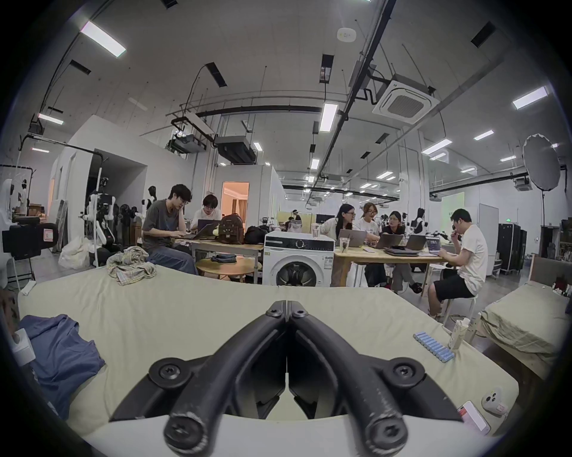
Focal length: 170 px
distance from camera to pixel x=364, y=221? 2.2 metres
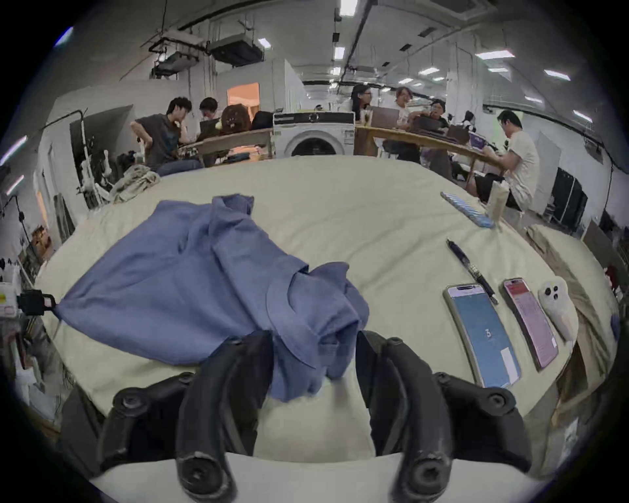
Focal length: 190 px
distance from camera to pixel x=429, y=282? 0.2 metres
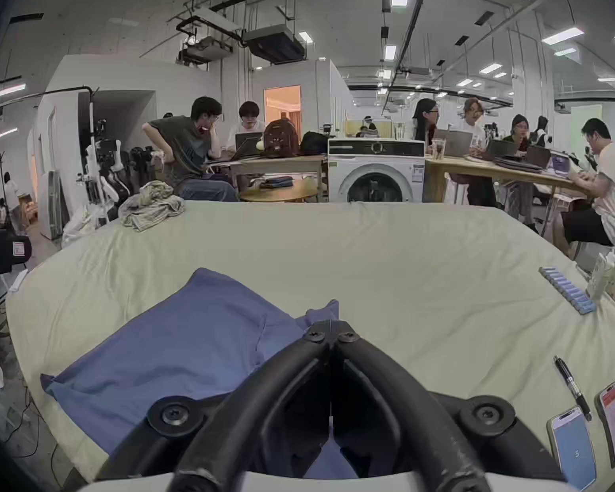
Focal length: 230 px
distance from camera to pixel x=346, y=185? 1.3 metres
